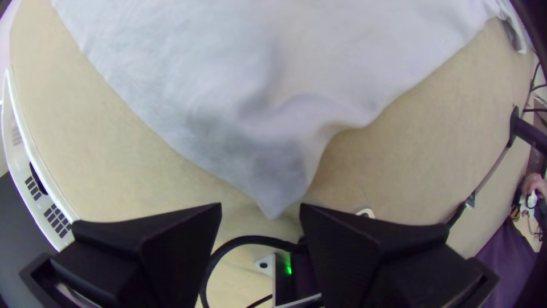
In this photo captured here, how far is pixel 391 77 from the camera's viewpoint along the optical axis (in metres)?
0.10

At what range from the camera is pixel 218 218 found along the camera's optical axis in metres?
0.10

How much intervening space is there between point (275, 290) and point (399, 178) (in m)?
0.13

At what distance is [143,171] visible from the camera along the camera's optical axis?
13.4cm

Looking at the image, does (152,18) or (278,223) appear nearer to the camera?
(152,18)

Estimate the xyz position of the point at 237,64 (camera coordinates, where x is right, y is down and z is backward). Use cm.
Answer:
(-1.2, -5.3, -10.2)

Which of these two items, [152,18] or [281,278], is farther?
[281,278]

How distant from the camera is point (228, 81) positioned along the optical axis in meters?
0.10

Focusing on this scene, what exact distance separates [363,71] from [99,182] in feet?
0.77

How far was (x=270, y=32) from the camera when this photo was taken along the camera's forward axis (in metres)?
0.09

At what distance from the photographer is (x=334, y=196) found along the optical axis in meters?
0.13

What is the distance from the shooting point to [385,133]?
0.11 m

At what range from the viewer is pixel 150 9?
0.281 ft

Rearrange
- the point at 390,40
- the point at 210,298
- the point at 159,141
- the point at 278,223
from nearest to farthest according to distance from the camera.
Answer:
the point at 390,40 → the point at 159,141 → the point at 278,223 → the point at 210,298

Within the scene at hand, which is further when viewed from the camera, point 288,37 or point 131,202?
point 131,202

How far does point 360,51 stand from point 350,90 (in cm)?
2.6

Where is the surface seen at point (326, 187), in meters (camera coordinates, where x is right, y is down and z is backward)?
(0.046, 0.021, -0.131)

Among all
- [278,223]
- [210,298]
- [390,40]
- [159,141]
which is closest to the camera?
[390,40]

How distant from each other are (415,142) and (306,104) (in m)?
0.09

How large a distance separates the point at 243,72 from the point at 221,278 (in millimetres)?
202

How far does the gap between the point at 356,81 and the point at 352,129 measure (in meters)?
0.03

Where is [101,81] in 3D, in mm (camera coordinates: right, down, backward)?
(-121, -58, -106)

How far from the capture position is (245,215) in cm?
14.4
